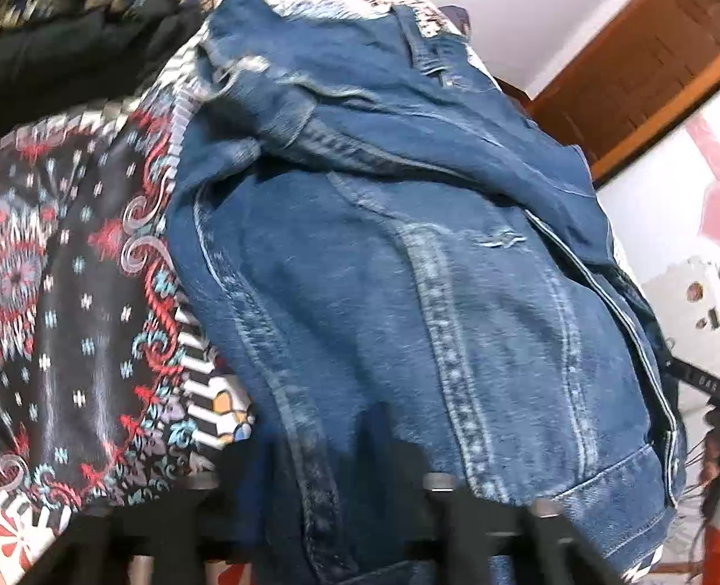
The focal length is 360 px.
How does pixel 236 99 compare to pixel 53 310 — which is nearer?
pixel 53 310

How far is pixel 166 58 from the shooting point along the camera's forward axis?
0.234 m

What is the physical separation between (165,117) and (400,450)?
0.225 metres

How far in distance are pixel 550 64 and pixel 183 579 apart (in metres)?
2.548

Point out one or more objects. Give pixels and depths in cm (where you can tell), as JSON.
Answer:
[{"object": "blue denim jacket", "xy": [408, 274]}, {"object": "patchwork bed cover", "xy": [28, 298], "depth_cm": 13.4}]

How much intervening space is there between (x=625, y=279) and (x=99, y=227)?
0.490 m

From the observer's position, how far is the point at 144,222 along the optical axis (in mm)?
165

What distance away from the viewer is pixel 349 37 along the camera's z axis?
29.2cm

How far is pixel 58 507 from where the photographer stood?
0.329 feet

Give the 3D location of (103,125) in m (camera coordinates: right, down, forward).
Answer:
(-0.187, -0.133, 0.197)

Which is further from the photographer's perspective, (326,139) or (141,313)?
(326,139)

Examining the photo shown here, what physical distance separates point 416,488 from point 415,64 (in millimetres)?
389

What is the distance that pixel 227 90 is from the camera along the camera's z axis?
6.73 inches

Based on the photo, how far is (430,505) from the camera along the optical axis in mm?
68

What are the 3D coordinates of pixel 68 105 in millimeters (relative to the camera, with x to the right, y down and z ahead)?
(-229, -163, 190)

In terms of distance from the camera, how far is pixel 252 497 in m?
0.069

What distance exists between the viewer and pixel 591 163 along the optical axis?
1590mm

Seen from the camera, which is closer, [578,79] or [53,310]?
[53,310]
